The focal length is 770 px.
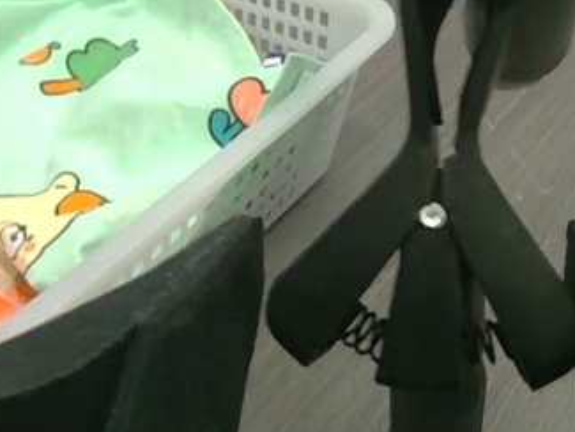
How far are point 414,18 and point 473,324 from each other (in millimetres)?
54

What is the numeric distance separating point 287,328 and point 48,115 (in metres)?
0.347

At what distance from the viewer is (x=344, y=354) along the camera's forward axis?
1.206 feet

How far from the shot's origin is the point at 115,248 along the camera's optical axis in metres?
0.285

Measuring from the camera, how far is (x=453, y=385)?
0.395ft

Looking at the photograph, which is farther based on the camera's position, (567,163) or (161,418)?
(567,163)

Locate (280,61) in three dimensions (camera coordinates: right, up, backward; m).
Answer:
(-0.003, 0.089, -0.441)

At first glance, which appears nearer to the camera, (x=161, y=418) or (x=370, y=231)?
(x=161, y=418)

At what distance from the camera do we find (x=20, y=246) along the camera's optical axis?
1.143ft

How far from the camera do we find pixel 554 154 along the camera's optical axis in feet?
1.512

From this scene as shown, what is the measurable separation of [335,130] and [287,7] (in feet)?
0.260

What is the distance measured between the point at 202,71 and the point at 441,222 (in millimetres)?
327

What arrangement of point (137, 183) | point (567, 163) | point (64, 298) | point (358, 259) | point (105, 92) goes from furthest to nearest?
point (567, 163) → point (105, 92) → point (137, 183) → point (64, 298) → point (358, 259)

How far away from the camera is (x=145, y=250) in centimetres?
30.7

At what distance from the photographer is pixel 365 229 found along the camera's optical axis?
0.125 metres

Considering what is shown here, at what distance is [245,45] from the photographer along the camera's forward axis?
1.489 feet

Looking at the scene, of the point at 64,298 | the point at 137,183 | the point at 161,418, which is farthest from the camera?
the point at 137,183

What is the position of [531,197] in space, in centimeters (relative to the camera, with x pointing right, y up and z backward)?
(14.3, 1.0, -43.4)

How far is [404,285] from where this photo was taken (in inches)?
4.83

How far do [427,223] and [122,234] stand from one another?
0.606ft

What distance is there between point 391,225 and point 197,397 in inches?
1.53

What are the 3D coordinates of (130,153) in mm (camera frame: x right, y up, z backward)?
(-75, 32, -395)

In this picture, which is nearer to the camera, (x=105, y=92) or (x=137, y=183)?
(x=137, y=183)
